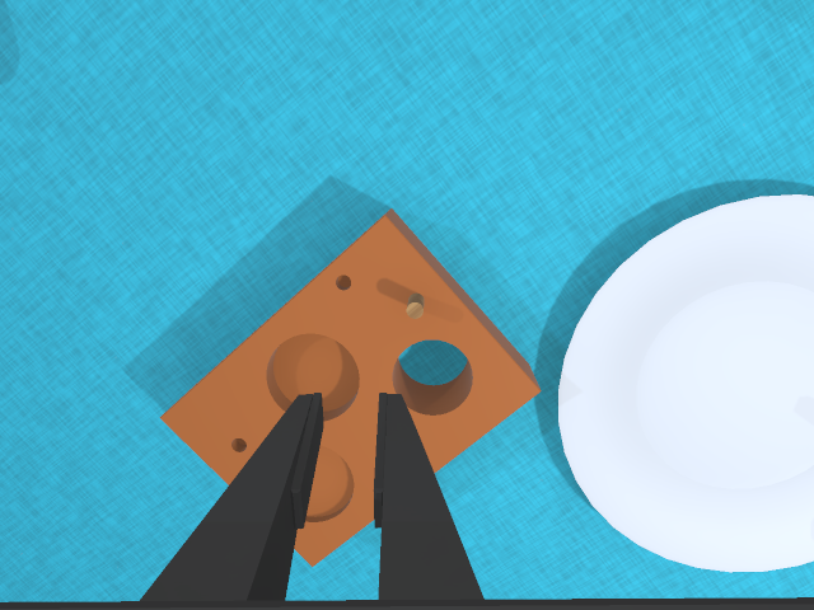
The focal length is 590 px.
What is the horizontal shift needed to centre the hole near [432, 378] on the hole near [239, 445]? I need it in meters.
0.11
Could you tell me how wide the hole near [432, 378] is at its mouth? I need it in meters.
0.04
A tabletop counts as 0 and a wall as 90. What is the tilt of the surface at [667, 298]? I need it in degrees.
20
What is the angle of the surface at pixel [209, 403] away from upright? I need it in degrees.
90
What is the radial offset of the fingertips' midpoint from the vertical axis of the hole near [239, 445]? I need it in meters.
0.13
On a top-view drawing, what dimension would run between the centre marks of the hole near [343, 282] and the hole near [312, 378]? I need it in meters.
0.05
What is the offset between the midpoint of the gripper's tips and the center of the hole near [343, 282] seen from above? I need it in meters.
0.03
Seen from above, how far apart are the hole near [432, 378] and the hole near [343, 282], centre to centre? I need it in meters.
0.07
